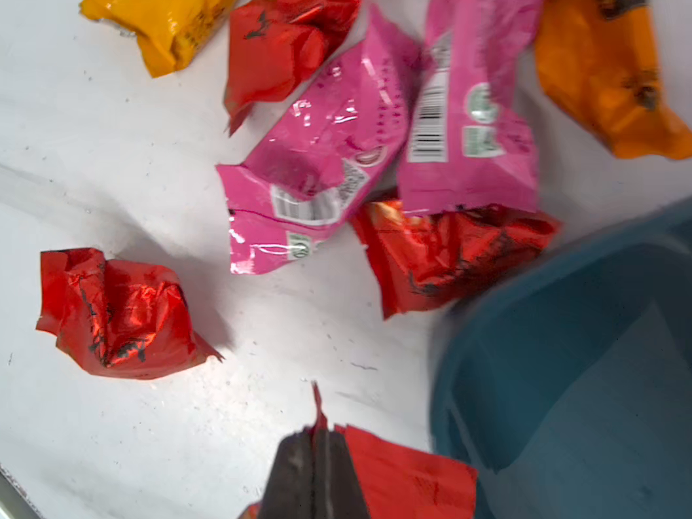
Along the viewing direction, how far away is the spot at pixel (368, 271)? The distance from the camera to the spot at pixel (368, 271) comes out to 8.6 in.
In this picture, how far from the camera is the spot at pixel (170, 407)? The spot at pixel (170, 407) appears at a camera distance of 8.8 in.
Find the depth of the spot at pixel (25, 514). From where the picture was taken, the spot at pixel (25, 514) is about 9.0 in away.
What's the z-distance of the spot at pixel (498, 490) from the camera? Measured from the camera, the spot at pixel (498, 490) is 8.6 in away.
